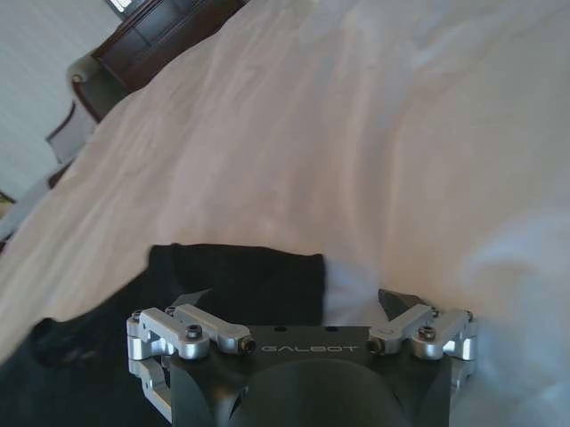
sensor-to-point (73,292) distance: 0.407 metres
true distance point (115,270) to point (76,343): 0.095 metres
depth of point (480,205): 0.176 metres
